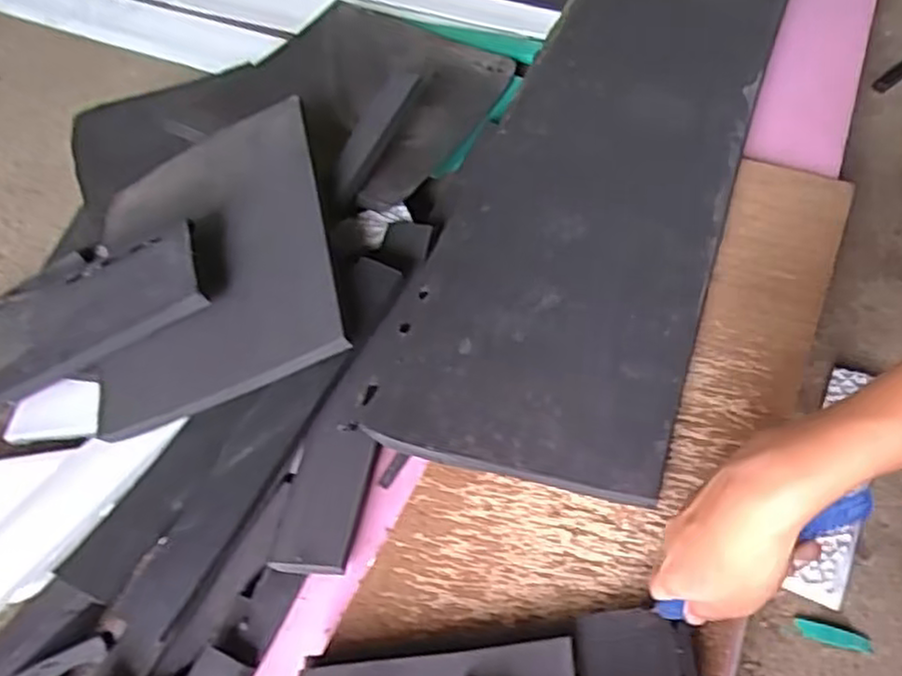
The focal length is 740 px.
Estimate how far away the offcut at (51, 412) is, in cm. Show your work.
Edge pixels: (9, 419), (99, 410)
True span ≈ 6.8 cm
Span in the image = √((99 − 9)² + (419 − 410)²) = 90 px
Depth = focal length × true span / span in the image = 740 × 6.8 / 90 = 55.9 cm
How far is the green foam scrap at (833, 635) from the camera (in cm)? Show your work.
Edge pixels: (794, 624), (872, 649)
True span ≈ 5.8 cm
Span in the image = √((872 − 794)² + (649 − 624)²) = 82 px
Depth = focal length × true span / span in the image = 740 × 5.8 / 82 = 52.3 cm
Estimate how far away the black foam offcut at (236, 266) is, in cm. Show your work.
Edge pixels: (297, 99), (103, 438)
True span ≈ 30.1 cm
Span in the image = √((297 − 103)² + (438 − 99)²) = 391 px
Depth = focal length × true span / span in the image = 740 × 30.1 / 391 = 57.0 cm
